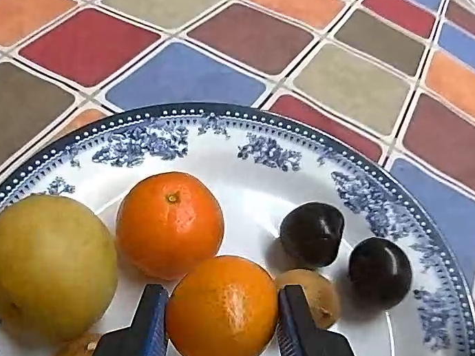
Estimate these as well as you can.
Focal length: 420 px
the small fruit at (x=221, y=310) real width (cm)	3
